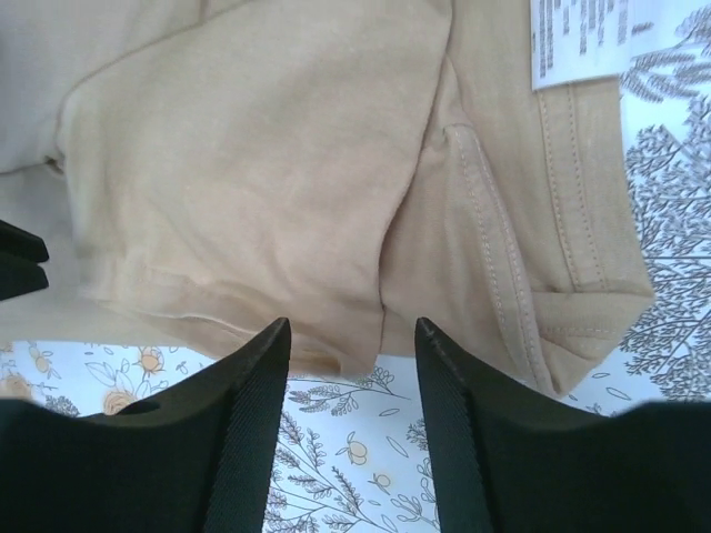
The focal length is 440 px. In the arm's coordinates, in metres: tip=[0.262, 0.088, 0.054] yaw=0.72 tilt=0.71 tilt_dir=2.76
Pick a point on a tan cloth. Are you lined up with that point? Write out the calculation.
Tan cloth: pixel (349, 167)
Spot straight below the gripper: (389, 293)
Gap right in the picture ≈ -0.020 m
Gap up in the picture ≈ 0.053 m
Picture right, in the arm's axes = (cos(yaw), sin(yaw)) = (cos(0.72), sin(0.72)) = (0.752, 0.659)
Picture up, in the arm's axes = (-sin(yaw), cos(yaw)) = (-0.659, 0.752)
Move = gap right × picture right + gap up × picture up = -0.020 × (0.752, 0.659) + 0.053 × (-0.659, 0.752) = (-0.050, 0.027) m
New position = tip + move = (0.262, 0.088) + (-0.050, 0.027) = (0.212, 0.115) m
Distance to move = √((-0.050)² + 0.027²) = 0.057 m
Lined up (within 0.02 m)? 0.057 ≥ 0.02, so no
